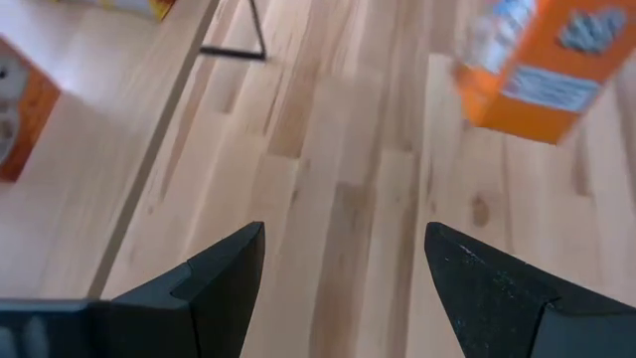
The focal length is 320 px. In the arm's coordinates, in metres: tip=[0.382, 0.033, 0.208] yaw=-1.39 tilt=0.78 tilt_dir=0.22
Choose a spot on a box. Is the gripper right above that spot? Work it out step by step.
Box: pixel (538, 61)
Spot straight below the gripper: (340, 296)
Error right in the picture ≈ 0.079 m
Error up in the picture ≈ 0.071 m
Picture right, in the arm's axes = (cos(yaw), sin(yaw)) = (cos(-1.39), sin(-1.39)) = (0.180, -0.984)
Picture up, in the arm's axes = (-sin(yaw), cos(yaw)) = (0.984, 0.180)
Move = error right × picture right + error up × picture up = 0.079 × (0.180, -0.984) + 0.071 × (0.984, 0.180) = (0.084, -0.065) m
New position = tip + move = (0.382, 0.033) + (0.084, -0.065) = (0.466, -0.032) m
Distance to move = √(0.084² + (-0.065)²) = 0.106 m
Lined up (within 0.02 m)? 0.106 ≥ 0.02, so no
